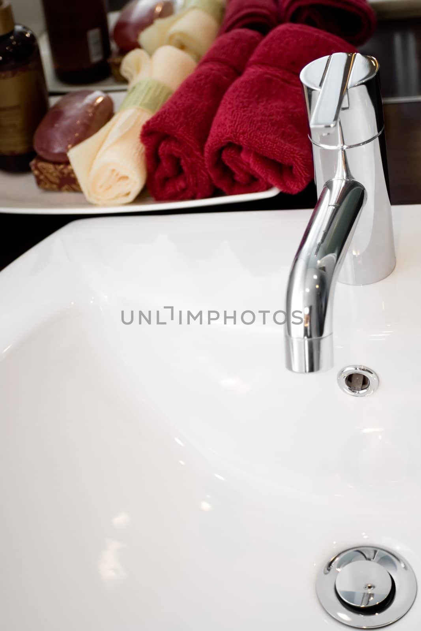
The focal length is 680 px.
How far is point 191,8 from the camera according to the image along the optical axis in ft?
2.78

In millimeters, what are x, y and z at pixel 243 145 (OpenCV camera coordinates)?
(28, -146, 587)

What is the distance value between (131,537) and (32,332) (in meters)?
0.17

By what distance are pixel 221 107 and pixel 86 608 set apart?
16.8 inches

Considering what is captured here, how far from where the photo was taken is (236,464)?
51 centimetres

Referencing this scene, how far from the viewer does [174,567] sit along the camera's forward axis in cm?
47

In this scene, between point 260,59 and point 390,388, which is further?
point 260,59

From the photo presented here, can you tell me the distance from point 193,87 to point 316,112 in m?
0.33

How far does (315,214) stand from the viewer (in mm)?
401

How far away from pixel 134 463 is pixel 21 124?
401 millimetres

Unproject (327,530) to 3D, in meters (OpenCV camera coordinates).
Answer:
(0.08, 0.15, 0.49)

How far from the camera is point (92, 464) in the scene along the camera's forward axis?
1.64 feet

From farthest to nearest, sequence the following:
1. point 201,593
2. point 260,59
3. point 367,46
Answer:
1. point 367,46
2. point 260,59
3. point 201,593

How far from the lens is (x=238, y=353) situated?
521 mm

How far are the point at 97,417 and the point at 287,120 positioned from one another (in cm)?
31

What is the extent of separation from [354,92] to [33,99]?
42 cm

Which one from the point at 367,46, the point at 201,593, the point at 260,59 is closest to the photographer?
the point at 201,593

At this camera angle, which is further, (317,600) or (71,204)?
(71,204)

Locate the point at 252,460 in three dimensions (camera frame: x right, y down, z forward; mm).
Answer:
(32, 109, 512)

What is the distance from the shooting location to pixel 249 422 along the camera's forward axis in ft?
1.68

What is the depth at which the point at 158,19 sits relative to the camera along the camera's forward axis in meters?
0.85

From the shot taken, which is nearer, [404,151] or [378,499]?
[378,499]

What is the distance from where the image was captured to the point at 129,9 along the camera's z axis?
0.88 meters
